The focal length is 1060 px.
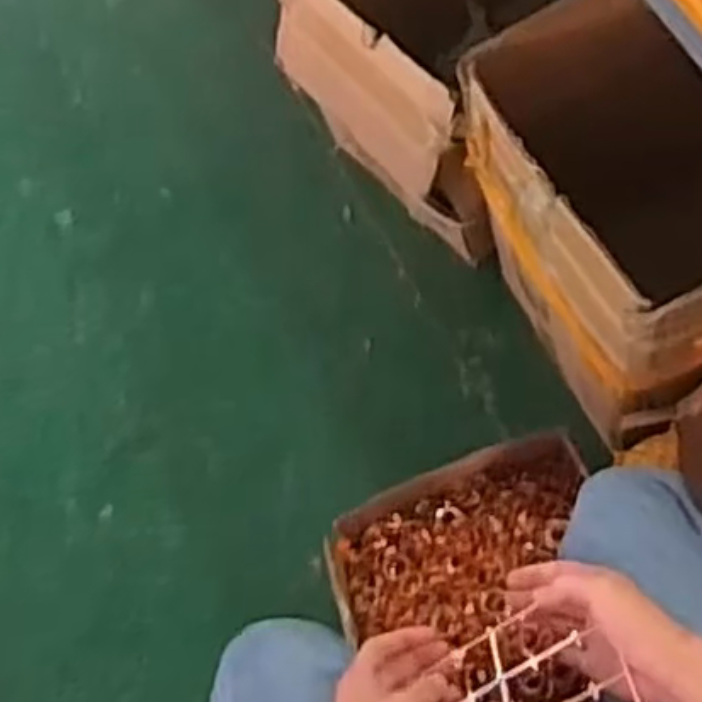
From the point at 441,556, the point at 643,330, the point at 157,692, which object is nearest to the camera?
the point at 643,330

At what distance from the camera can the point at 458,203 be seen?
1.248 meters

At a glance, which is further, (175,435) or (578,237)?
(175,435)

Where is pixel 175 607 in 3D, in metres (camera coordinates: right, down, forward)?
(-0.197, 0.296, 1.316)

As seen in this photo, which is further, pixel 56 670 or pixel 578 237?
pixel 56 670

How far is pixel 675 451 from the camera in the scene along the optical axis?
963mm

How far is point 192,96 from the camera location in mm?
1533

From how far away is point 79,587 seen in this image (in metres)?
1.348

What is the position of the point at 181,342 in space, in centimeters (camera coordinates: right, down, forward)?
(-21.2, -1.4, 141.1)

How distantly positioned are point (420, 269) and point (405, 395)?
0.185 m

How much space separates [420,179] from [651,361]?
1.320 feet

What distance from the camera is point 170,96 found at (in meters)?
1.544

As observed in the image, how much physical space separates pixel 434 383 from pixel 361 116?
0.343 metres

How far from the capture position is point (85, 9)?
1642 mm

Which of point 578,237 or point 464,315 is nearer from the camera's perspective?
point 578,237

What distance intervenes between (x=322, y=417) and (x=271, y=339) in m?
0.123

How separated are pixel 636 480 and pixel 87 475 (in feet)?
2.615

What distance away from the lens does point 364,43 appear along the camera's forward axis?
3.780ft

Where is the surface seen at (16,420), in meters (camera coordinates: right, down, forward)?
(-0.414, 0.083, 1.434)

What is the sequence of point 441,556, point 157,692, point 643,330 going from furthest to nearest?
point 157,692 > point 441,556 > point 643,330

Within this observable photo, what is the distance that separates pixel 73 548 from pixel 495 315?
583 millimetres

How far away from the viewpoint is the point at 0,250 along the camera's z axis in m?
1.535

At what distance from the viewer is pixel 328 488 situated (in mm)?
1298
